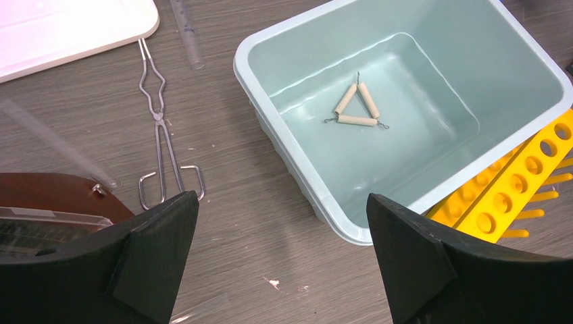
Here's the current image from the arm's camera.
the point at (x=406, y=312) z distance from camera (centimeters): 10
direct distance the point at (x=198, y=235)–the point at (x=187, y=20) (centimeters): 31
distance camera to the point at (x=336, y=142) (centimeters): 40
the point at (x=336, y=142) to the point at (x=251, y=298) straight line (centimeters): 22
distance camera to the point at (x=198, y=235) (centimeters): 35
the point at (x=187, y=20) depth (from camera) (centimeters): 42
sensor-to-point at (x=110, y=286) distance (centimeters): 8
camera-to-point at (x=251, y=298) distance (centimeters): 34
